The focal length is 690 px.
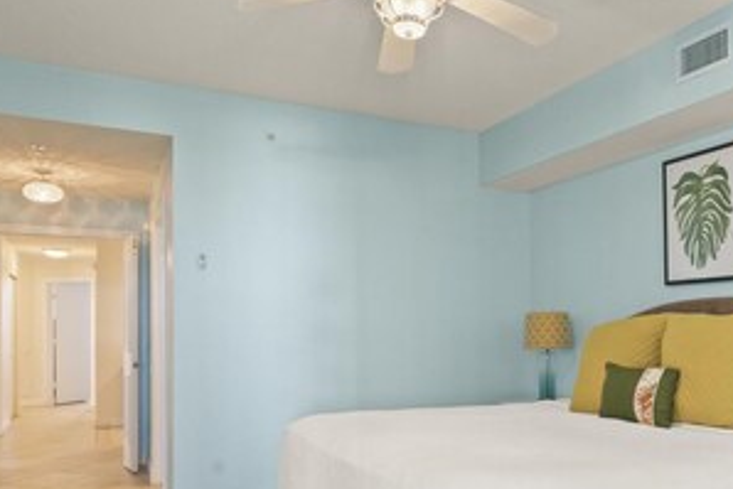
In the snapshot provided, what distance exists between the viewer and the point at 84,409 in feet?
38.8

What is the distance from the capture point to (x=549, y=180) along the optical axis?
506 centimetres

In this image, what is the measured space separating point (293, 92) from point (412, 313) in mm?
1693

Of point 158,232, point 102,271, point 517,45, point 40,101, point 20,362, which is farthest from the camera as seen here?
point 20,362

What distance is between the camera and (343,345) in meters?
4.83

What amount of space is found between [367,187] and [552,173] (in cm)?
131

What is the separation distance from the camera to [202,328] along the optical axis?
4542 mm

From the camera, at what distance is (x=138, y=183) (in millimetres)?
6163

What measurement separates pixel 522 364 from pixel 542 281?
684mm

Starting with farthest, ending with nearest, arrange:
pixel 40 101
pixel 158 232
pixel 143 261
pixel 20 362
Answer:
1. pixel 20 362
2. pixel 143 261
3. pixel 158 232
4. pixel 40 101

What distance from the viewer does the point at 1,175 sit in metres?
6.09

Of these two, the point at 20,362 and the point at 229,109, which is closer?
the point at 229,109

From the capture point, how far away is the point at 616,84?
3.82 metres

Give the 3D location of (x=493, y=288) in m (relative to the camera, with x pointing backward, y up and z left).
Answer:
(-5.31, -0.35, -1.01)

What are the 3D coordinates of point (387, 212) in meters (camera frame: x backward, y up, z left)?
(-5.05, 0.21, -0.19)

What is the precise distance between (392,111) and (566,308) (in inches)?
73.9

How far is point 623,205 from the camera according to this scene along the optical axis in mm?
4410

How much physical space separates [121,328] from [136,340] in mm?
2640

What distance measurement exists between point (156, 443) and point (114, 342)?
387 centimetres

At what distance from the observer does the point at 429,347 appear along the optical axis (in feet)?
16.6

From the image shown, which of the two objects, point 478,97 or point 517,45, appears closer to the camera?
point 517,45

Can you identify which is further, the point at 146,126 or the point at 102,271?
the point at 102,271

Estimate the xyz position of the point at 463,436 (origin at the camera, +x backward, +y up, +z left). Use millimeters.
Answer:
(-2655, -763, -392)
